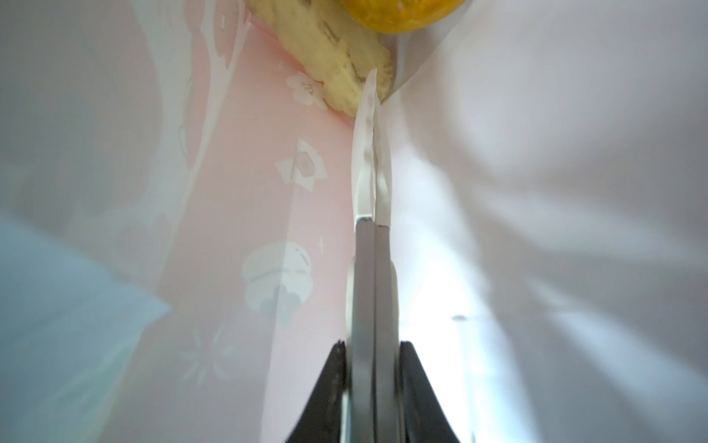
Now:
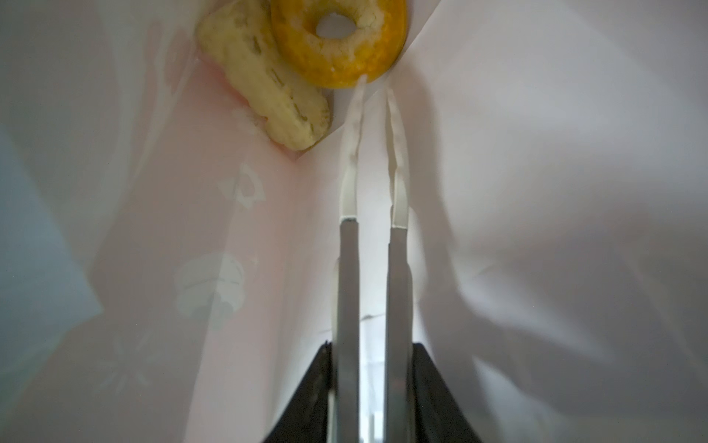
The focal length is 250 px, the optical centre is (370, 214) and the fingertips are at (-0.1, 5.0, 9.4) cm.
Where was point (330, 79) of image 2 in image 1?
[397, 19]
